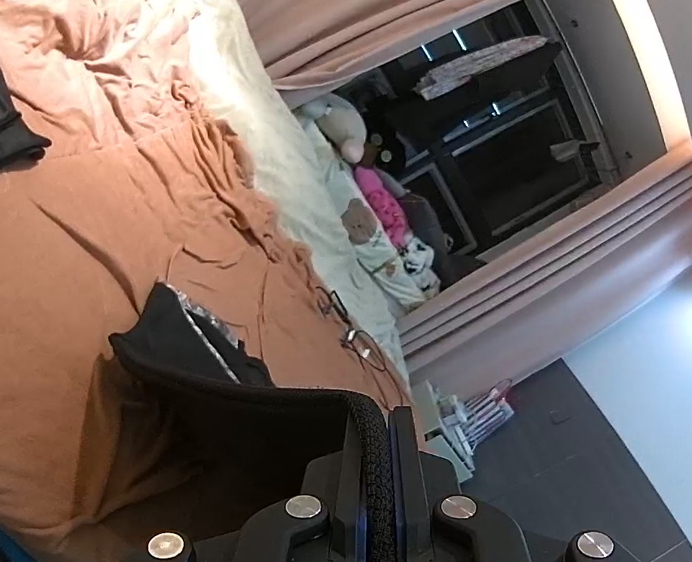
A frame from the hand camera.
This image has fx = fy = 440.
[request] Is the rumpled orange bedspread located at (x=11, y=264) more remote from the camera than point (x=270, y=245)?
[reply] no
[request] Determine whether point (x=327, y=475) is located at a distance greater than 42 mm from the camera.
[reply] yes
[request] Say the depth of point (x=498, y=555). I need it in millimetres. Just the number.
[reply] 60
[request] Point (x=29, y=530) — depth? I need it in millimetres. Just the number.
[reply] 215
[request] Please tell me the depth of point (x=359, y=1) as seen from the camera. I need it in millimetres. Just the number.
[reply] 1433
[request] How far from the camera would you say point (x=125, y=110) is? I need it in millimetres. Just the number.
[reply] 683
